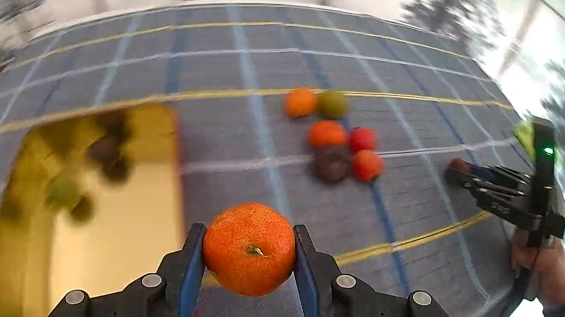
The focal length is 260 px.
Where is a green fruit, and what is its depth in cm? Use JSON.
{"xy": [332, 105], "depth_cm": 28.4}
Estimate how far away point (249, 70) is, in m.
0.350
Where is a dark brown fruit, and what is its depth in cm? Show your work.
Location: (330, 159)
Endpoints: (331, 145), (331, 183)
Apparent size = 183 - 145 = 38 px
Physical size ≈ 3.6 cm
Depth = focal length × physical size / apparent size = 260 × 3.6 / 38 = 24.6 cm
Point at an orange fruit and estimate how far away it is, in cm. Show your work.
Location: (249, 248)
Endpoints: (202, 249), (295, 249)
Apparent size = 295 - 202 = 93 px
Physical size ≈ 3.7 cm
Depth = focal length × physical size / apparent size = 260 × 3.7 / 93 = 10.3 cm
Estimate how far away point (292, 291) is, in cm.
18.7
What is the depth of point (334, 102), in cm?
28.3
